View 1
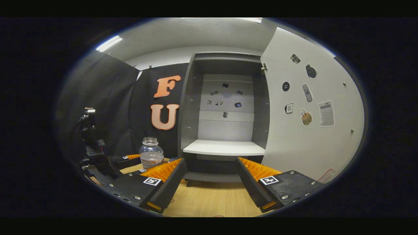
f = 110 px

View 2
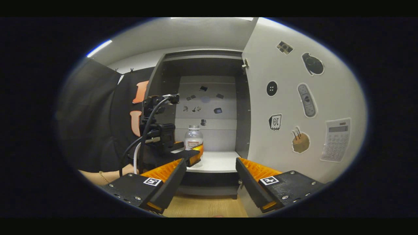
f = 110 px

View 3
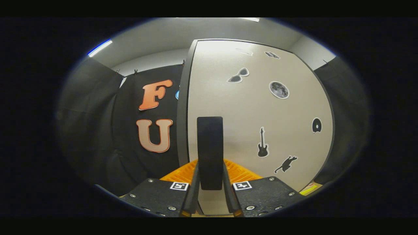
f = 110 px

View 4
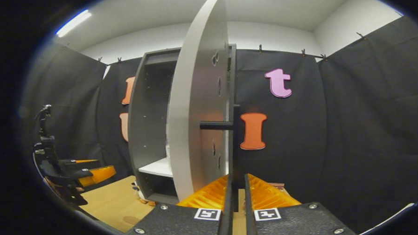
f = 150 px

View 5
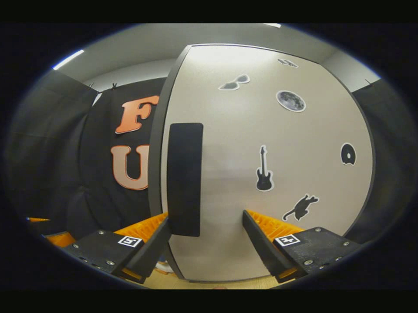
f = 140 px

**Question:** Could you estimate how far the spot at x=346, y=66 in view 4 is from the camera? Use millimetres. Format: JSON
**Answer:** {"result_mm": 631}

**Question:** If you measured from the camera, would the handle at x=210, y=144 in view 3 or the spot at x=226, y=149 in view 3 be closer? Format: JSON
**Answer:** {"result": "handle at x=210, y=144 in view 3"}

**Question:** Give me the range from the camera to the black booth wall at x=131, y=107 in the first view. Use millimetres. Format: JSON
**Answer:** {"result_mm": 1057}

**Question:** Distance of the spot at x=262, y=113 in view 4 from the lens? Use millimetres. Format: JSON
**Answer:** {"result_mm": 989}

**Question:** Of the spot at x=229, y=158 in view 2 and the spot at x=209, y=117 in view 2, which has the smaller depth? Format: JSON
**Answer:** {"result": "spot at x=229, y=158 in view 2"}

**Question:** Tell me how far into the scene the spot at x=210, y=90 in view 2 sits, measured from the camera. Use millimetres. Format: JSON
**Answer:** {"result_mm": 680}

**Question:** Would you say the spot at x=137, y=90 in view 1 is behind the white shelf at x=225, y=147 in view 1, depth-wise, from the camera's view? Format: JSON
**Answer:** {"result": true}

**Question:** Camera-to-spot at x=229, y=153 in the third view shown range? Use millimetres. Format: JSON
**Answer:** {"result_mm": 158}

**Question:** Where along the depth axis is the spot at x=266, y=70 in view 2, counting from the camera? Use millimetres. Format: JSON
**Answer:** {"result_mm": 215}

